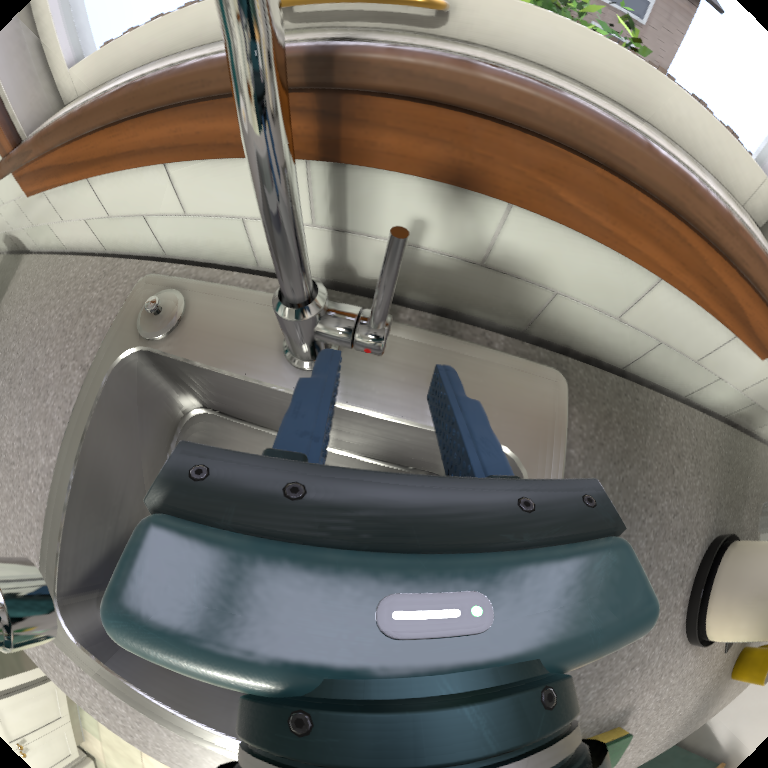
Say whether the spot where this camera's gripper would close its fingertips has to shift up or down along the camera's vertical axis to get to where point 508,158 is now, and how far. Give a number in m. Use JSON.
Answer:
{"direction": "up", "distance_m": 0.133}

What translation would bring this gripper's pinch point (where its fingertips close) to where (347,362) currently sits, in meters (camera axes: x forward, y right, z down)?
(0.134, -0.035, -0.015)

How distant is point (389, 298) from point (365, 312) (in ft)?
0.14

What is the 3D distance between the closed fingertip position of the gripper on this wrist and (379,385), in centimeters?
12.9

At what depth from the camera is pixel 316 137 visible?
0.528 feet

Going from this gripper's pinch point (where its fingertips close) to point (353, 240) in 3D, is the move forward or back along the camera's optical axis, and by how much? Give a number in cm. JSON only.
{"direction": "forward", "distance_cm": 11.4}

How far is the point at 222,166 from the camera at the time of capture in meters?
0.20

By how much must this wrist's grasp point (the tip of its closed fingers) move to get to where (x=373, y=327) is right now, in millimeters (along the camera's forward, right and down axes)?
(72, -9, -36)

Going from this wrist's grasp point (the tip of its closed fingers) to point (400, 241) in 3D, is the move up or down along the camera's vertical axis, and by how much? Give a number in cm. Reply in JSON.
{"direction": "up", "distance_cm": 6.7}

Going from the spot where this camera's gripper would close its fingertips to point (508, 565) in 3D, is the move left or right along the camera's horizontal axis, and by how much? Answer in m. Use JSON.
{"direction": "right", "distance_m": 0.022}

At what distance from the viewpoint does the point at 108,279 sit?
0.31m

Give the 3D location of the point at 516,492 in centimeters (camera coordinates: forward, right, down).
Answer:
(6.6, 3.1, 2.5)

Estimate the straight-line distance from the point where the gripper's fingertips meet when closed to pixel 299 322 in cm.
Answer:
9.6

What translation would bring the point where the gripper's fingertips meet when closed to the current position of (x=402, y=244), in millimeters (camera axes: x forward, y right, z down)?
(-4, 8, -66)

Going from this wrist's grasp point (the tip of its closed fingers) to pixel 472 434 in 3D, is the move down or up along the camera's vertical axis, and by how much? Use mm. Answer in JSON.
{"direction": "down", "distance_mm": 22}

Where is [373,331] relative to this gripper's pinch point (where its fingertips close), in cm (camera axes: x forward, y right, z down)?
(7.4, -0.9, -3.4)

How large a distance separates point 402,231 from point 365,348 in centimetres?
10.5

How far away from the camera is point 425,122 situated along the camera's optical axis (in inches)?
5.50

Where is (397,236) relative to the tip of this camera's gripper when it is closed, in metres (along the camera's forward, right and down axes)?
(-0.009, 0.006, -0.069)
